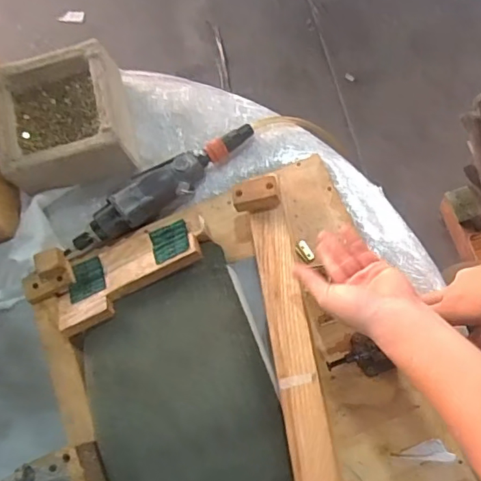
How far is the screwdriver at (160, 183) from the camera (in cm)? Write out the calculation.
Edge pixels: (66, 251), (254, 132)
True size parallel to the image plane ≈ 30.8 cm
Size in the image = √((254 - 66)² + (251 - 132)²) = 222 px
Focal length ≈ 500 px
Distance = focal length × true size / size in the image = 500 × 30.8 / 222 = 69.4 cm
